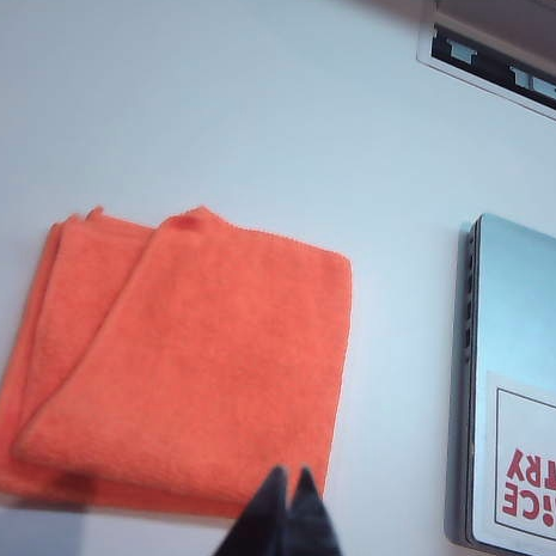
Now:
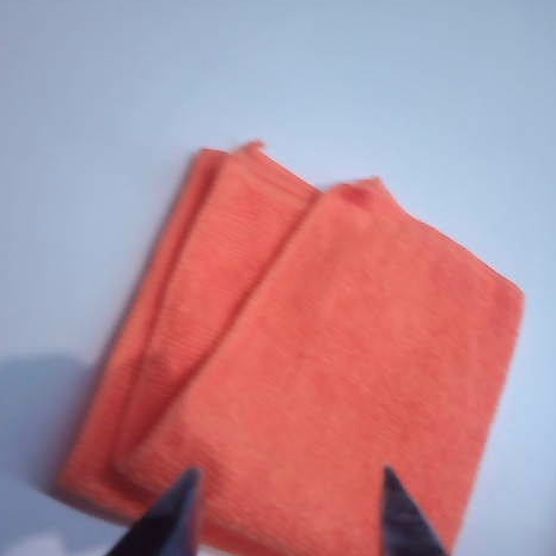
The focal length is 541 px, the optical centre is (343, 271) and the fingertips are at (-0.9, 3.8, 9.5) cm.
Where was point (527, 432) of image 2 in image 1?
[384, 361]
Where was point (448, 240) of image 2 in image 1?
[273, 236]
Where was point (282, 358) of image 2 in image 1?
[143, 353]
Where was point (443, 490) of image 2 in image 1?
[306, 417]
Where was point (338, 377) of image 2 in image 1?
[196, 356]
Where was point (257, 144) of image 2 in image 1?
[97, 209]
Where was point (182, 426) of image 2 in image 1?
[60, 415]
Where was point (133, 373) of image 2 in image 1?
[21, 393]
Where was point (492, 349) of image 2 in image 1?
[329, 305]
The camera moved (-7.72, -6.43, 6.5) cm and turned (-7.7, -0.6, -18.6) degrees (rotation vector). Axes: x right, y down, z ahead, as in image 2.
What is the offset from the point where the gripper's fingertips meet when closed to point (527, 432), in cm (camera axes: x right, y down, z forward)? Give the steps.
In image 1: (384, 361)
Lens distortion: small
Corrected for the turn = (384, 361) rotated by (7.7, 0.6, 18.6) degrees = (370, 298)
Parallax in x = 370 - 527 = -157 px
Pixels from centre = 370 - 343 = 27 px
Depth = (focal length * move right - pixels from centre * move ahead) / parallax = (541 * (-7.72) - 27 * 6.5) / (-157) = (-4176.52 - 175.5) / (-157) = -4352.02 / (-157) = 27.7 cm
Right of the camera = (x - centre x) * depth / focal length = (527 - 343) * 27.7 / 541 = 9.4 cm
Down from the camera = (y - centre y) * depth / focal length = (432 - 271) * 27.7 / 541 = 8.2 cm
From the fingertips = (right, down, depth) - fingertips = (9.4, 8.2, 27.7) - (-0.9, 3.8, 9.5) = (10.3, 4.4, 18.2) cm
Between the fingers? no
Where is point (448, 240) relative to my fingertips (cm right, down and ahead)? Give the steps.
In image 1: (273, 236)
Lens distortion: small
Corrected for the turn = (273, 236) rotated by (7.7, 0.6, 18.6) degrees = (304, 143)
Parallax in x = 304 - 448 = -144 px
Pixels from centre = 304 - 343 = -39 px
Depth = (focal length * move right - pixels from centre * move ahead) / parallax = (541 * (-7.72) - (-39) * 6.5) / (-144) = (-4176.52 - (-253.5)) / (-144) = -3923.02 / (-144) = 27.2 cm
Right of the camera = (x - centre x) * depth / focal length = (448 - 343) * 27.2 / 541 = 5.3 cm
Down from the camera = (y - centre y) * depth / focal length = (240 - 271) * 27.2 / 541 = -1.6 cm
From the fingertips = (right, down, depth) - fingertips = (5.3, -1.6, 27.2) - (-0.9, 3.8, 9.5) = (6.2, -5.4, 17.7) cm
Between the fingers? no
